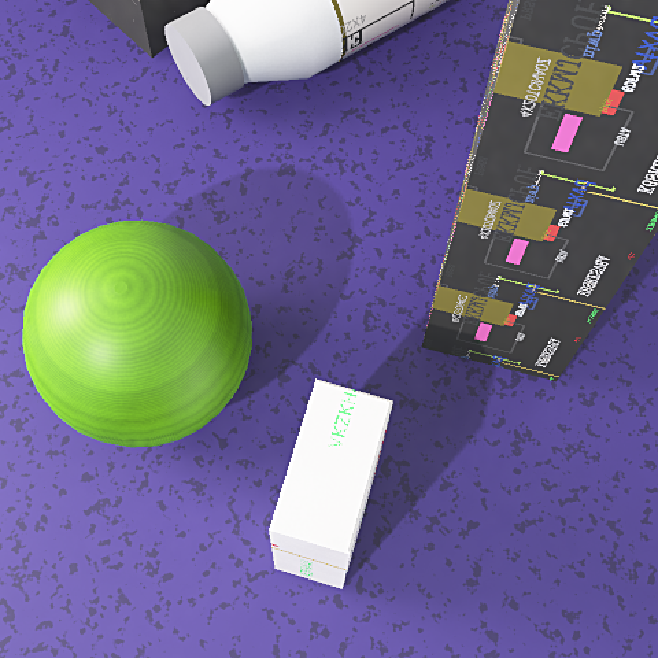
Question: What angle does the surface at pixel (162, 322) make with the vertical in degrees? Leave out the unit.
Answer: 67

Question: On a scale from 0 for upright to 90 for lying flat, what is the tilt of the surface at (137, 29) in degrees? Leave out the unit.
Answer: 0

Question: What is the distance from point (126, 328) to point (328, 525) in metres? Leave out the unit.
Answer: 0.07

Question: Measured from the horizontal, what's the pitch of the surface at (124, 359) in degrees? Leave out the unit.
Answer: 36

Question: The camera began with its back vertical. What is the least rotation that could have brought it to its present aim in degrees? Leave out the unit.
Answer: 68

